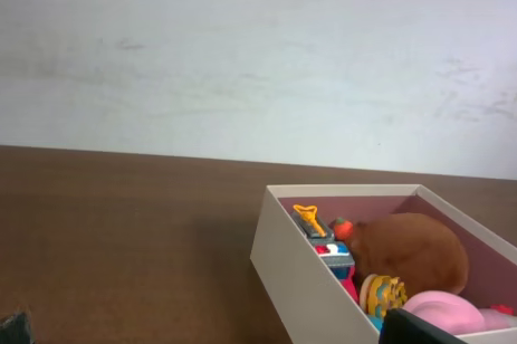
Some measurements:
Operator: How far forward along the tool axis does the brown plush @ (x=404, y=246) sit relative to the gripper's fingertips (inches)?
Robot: Approx. 8.4 inches.
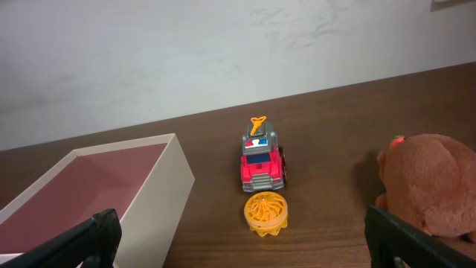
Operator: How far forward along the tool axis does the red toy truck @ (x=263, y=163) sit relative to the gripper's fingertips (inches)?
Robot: Approx. 8.2 inches.
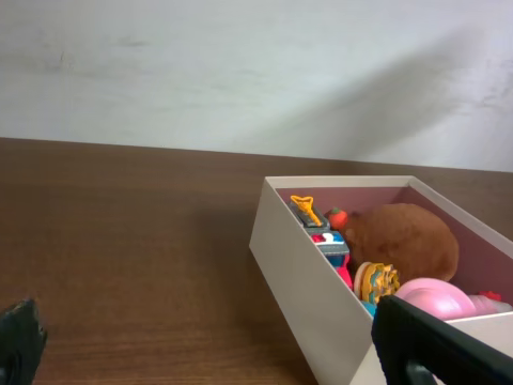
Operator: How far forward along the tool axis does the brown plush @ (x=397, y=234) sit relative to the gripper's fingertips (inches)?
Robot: Approx. 8.4 inches.
